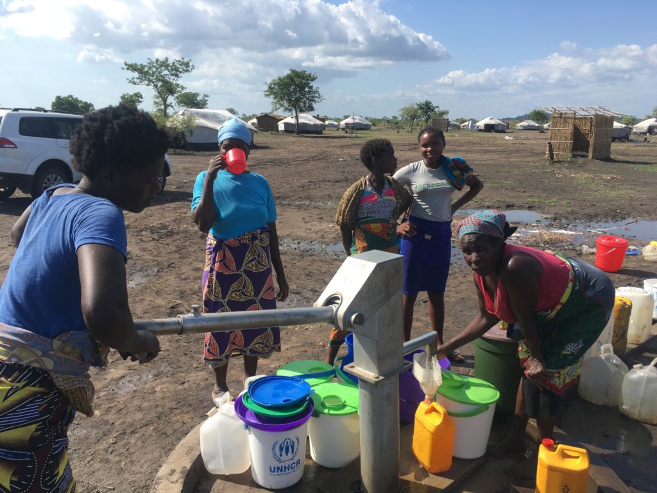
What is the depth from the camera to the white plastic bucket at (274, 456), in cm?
227.3
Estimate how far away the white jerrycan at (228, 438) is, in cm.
241.2
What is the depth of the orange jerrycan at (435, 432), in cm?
235.2
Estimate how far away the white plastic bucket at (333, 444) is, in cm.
242.4
